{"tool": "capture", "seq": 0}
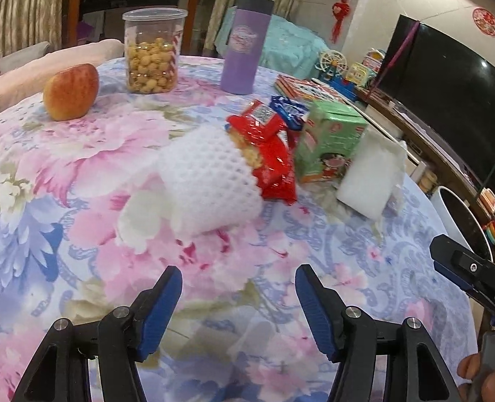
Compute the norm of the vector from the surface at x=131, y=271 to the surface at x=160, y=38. About 12.9 in
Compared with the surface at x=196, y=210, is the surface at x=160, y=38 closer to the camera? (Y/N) N
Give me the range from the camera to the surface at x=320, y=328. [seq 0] About 2.9 in
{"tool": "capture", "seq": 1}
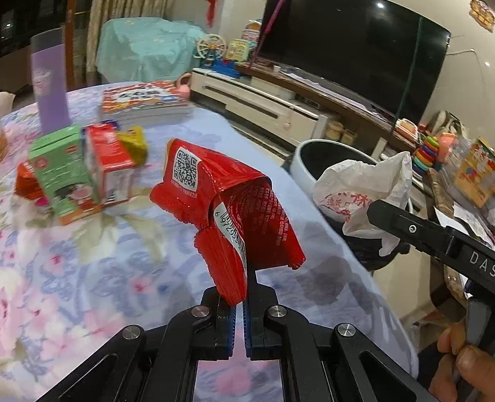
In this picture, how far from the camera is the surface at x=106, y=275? About 5.7 in
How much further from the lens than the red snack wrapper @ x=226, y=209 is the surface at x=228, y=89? About 55.2 in
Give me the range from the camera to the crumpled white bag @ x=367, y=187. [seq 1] About 5.9 in
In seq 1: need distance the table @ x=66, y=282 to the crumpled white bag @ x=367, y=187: About 9.7 in
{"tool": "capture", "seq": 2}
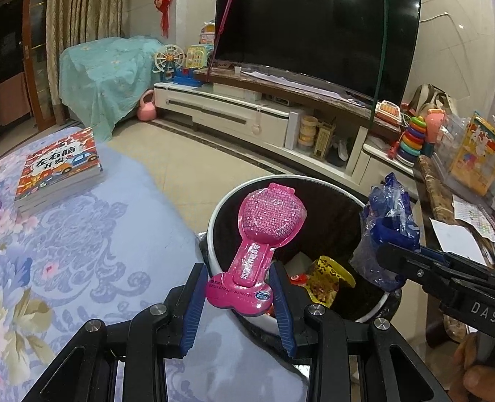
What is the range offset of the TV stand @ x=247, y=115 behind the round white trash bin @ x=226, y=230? About 38.7 in
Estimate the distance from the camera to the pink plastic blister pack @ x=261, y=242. About 5.1 in
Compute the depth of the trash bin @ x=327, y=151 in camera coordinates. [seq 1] About 14.7 in
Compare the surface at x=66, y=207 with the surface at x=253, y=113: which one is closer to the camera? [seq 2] The surface at x=66, y=207
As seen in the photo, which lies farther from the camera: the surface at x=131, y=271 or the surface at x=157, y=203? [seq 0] The surface at x=157, y=203
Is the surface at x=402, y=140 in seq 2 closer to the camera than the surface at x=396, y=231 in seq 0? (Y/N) N
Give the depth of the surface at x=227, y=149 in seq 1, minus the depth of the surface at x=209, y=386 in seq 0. 8.7 in
